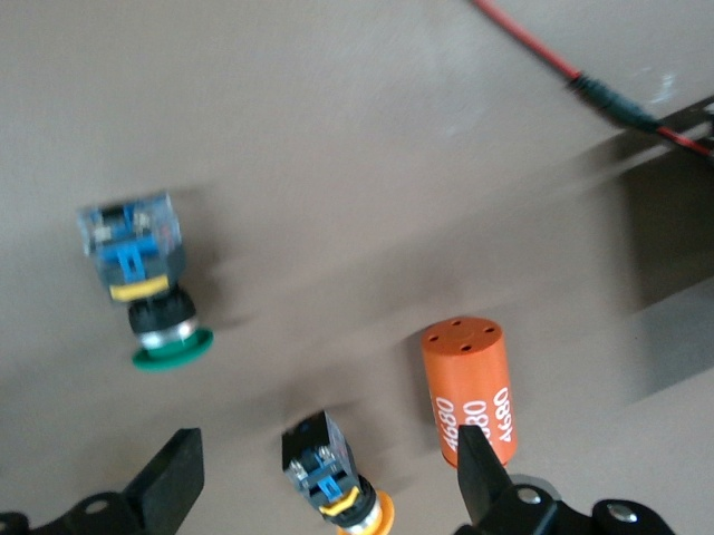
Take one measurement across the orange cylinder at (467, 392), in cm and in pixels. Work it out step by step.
Physical span: about 4.3 cm
Edges: (431, 398), (509, 387)
Span in pixels = sqrt((509 - 431)^2 + (398 - 387)^2) = 79 px
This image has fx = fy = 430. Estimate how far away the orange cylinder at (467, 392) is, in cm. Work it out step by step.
Depth = focal length * physical span / span in pixels = 430 * 4.3 / 79 = 23.4 cm
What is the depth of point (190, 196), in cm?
21.1
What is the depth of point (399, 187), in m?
0.230
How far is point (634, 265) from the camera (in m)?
0.273
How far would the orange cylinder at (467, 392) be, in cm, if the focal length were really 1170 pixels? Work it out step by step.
Depth = focal length * physical span / span in pixels = 1170 * 4.3 / 79 = 63.7 cm
